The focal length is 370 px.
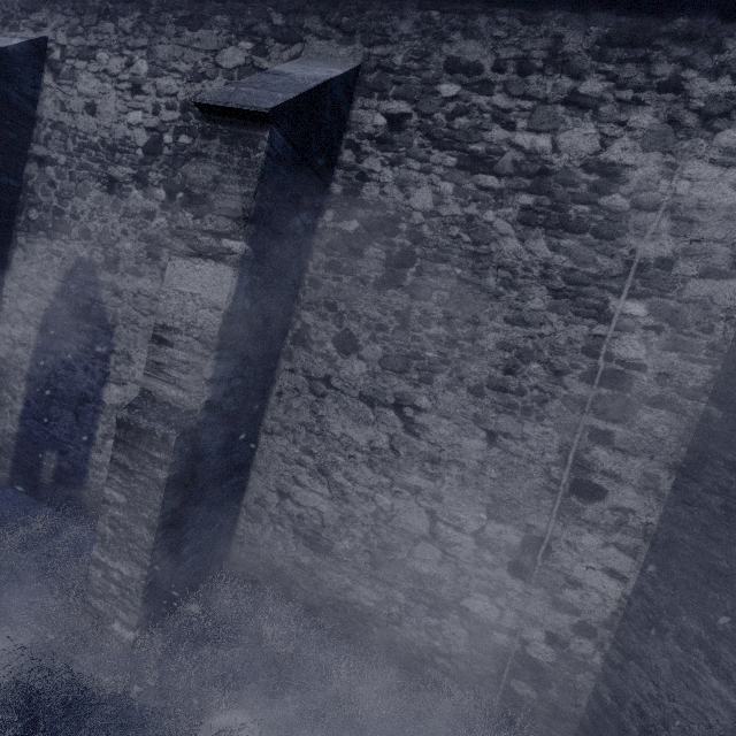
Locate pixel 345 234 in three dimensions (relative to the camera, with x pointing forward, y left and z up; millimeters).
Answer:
(3723, 227, 1355)

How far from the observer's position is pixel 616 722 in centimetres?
303

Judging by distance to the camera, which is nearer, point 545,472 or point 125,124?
point 545,472

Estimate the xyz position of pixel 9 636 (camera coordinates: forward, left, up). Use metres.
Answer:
(3.10, 3.01, -2.26)

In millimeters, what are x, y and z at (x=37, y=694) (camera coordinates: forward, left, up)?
(2766, 2485, -2450)

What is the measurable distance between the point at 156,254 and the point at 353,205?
246 centimetres

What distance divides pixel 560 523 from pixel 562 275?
2.20 m

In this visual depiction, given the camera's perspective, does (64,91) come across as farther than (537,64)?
Yes

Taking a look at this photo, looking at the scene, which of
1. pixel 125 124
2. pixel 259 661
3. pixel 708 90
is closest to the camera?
pixel 708 90

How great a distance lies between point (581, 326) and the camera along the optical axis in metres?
3.19

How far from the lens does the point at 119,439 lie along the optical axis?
3016 mm

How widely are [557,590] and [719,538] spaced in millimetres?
1304

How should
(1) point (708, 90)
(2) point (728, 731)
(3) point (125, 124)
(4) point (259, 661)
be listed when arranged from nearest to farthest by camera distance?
(2) point (728, 731)
(1) point (708, 90)
(4) point (259, 661)
(3) point (125, 124)

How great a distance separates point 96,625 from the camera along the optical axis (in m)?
3.12

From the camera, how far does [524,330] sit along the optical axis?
10.8 feet

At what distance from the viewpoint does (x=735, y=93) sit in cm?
285

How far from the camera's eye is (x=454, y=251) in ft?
11.3

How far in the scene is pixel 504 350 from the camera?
336 cm

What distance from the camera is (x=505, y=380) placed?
3365 millimetres

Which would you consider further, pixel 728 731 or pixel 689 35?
pixel 689 35

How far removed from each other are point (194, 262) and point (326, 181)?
1.57 meters

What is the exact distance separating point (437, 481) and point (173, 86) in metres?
5.24

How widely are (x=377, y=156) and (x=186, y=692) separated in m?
4.99
